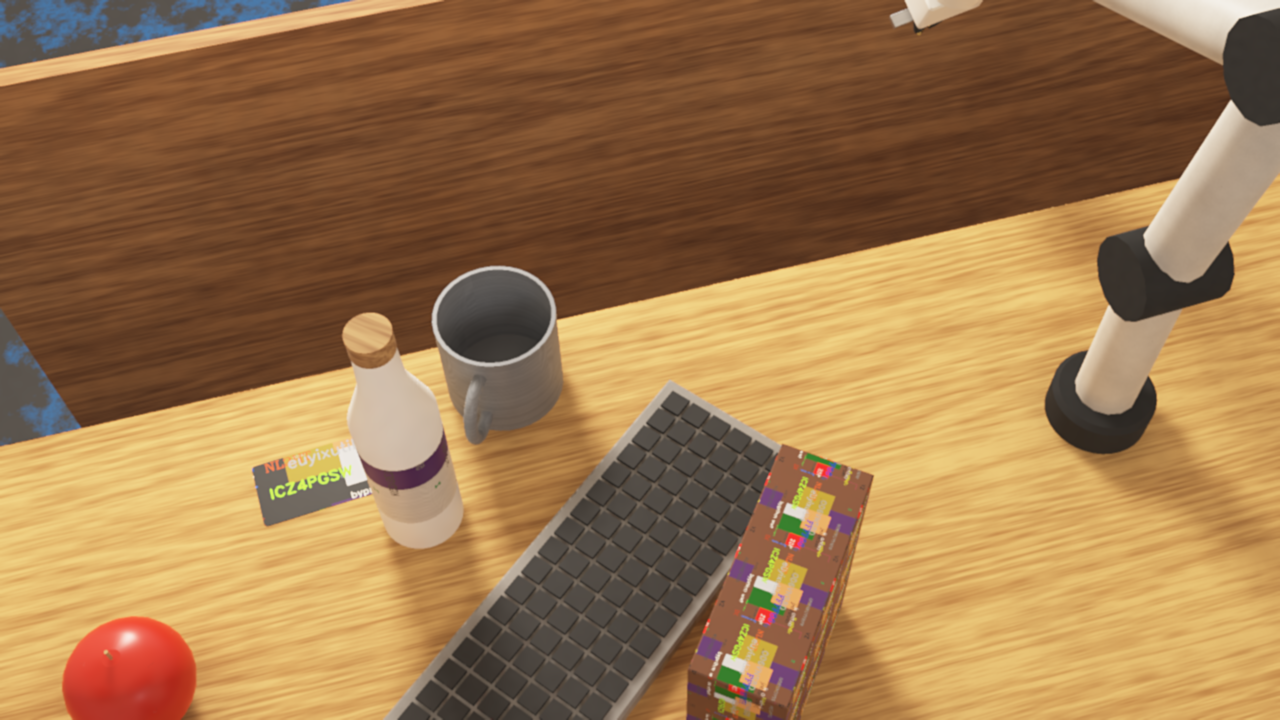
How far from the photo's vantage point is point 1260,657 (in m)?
0.959

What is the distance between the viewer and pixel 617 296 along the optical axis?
1547 mm

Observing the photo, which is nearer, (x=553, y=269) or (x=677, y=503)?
(x=677, y=503)

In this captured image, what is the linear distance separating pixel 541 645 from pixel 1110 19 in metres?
0.874

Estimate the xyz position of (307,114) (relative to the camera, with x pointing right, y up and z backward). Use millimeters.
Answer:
(-289, 214, -1211)

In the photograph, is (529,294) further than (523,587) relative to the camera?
Yes

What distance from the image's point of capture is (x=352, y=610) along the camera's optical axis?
990 mm

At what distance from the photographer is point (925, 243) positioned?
1.167 meters

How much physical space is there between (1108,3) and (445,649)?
602mm

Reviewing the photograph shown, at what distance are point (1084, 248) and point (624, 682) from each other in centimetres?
54.0

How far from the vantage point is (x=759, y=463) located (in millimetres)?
1032

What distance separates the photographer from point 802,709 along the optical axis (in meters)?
0.922

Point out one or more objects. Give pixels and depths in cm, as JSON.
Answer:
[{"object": "mug", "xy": [496, 333], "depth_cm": 111.5}, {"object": "box", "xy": [780, 593], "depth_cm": 78.8}]

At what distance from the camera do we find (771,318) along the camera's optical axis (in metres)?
1.127

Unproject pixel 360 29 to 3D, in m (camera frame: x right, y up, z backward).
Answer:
(-0.231, 0.273, -1.151)

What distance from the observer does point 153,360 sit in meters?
1.425

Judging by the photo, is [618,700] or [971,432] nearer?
[618,700]

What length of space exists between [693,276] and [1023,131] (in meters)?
0.389
